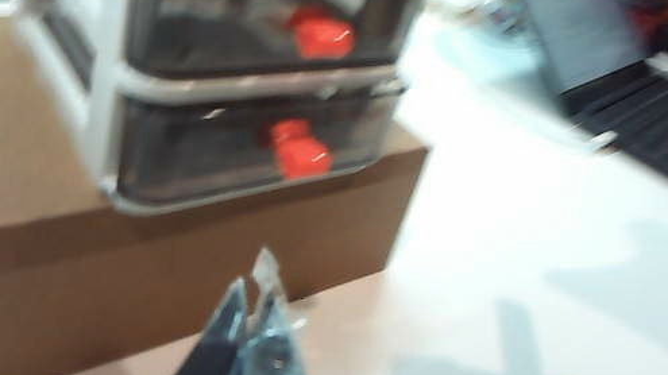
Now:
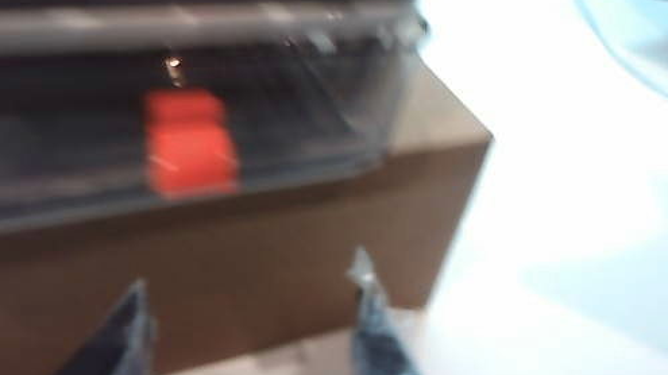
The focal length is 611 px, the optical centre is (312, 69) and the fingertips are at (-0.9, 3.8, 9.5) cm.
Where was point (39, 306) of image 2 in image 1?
[181, 264]
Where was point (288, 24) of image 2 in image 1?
[337, 81]
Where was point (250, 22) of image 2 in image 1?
[321, 80]
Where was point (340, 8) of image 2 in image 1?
[362, 72]
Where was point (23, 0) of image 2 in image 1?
[222, 71]
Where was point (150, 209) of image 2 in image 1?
[262, 192]
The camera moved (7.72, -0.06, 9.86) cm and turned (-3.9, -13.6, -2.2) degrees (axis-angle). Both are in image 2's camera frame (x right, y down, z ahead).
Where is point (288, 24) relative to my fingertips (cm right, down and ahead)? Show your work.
Match in image 1: (337, 81)
Lens distortion: small
With the camera's turn undone = (337, 81) rotated by (3.9, 13.6, 2.2) degrees = (487, 43)
Disparity in x = 487 - 288 = 199 px
Pixels from centre = 487 - 312 = 175 px
Depth = (focal length × move right - pixels from centre × move ahead) / disparity = (611 × 7.72 - 175 × 9.86) / 199 = (4716.92 - 1725.5) / 199 = 2991.42 / 199 = 15.0 cm
Right of the camera = (x - centre x) × depth / focal length = (288 - 312) × 15.0 / 611 = -0.6 cm
Down from the camera = (y - centre y) × depth / focal length = (24 - 69) × 15.0 / 611 = -1.1 cm
From the fingertips = (right, down, depth) - fingertips = (-0.6, -1.1, 15.0) - (-0.9, 3.8, 9.5) = (0.3, -4.9, 5.5) cm
Between the fingers? no
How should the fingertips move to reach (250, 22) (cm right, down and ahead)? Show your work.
Match in image 1: (321, 80)
Lens distortion: small
With the camera's turn undone = (321, 80) rotated by (3.9, 13.6, 2.2) degrees = (470, 41)
Disparity in x = 470 - 250 = 220 px
Pixels from centre = 470 - 312 = 158 px
Depth = (focal length × move right - pixels from centre × move ahead) / disparity = (611 × 7.72 - 158 × 9.86) / 220 = (4716.92 - 1557.88) / 220 = 3159.04 / 220 = 14.4 cm
Right of the camera = (x - centre x) × depth / focal length = (250 - 312) × 14.4 / 611 = -1.5 cm
Down from the camera = (y - centre y) × depth / focal length = (22 - 69) × 14.4 / 611 = -1.1 cm
From the fingertips = (right, down, depth) - fingertips = (-1.5, -1.1, 14.4) - (-0.9, 3.8, 9.5) = (-0.6, -4.9, 4.9) cm
Between the fingers? no
